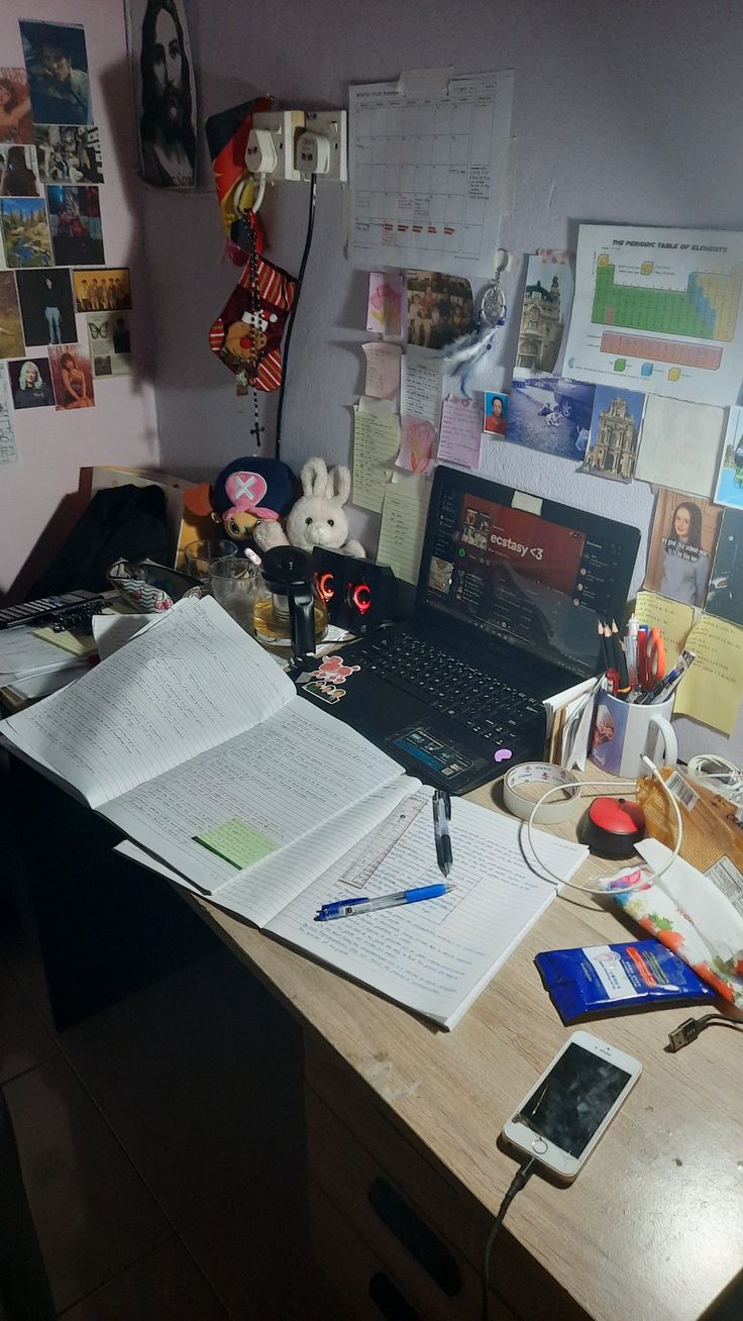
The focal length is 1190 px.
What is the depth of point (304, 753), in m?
1.173
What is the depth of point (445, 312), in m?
1.270
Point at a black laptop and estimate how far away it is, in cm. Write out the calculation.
Pixel: (484, 631)
Edge pixels: (386, 750), (584, 510)
Apparent size = √((584 - 386)² + (750 - 510)²) = 311 px
Real size ≈ 32.9 cm
Distance from the camera = focal length × real size / apparent size = 1190 × 32.9 / 311 = 125.9 cm
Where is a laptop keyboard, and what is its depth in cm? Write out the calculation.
Pixel: (450, 685)
Edge pixels: (361, 642), (529, 724)
Apparent size = √((529 - 361)² + (724 - 642)²) = 187 px
Real size ≈ 19.8 cm
Distance from the camera = focal length × real size / apparent size = 1190 × 19.8 / 187 = 126.0 cm
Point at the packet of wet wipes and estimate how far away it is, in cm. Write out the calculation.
Pixel: (618, 979)
Edge pixels: (541, 978), (713, 991)
Apparent size = √((713 - 541)² + (991 - 978)²) = 172 px
Real size ≈ 13.5 cm
Distance from the camera = focal length × real size / apparent size = 1190 × 13.5 / 172 = 93.4 cm
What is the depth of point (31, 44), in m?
1.544
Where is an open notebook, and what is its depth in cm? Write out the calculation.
Pixel: (387, 865)
Edge pixels: (118, 848), (549, 900)
Apparent size = √((549 - 118)² + (900 - 848)²) = 434 px
Real size ≈ 36.8 cm
Distance from the camera = focal length × real size / apparent size = 1190 × 36.8 / 434 = 100.9 cm
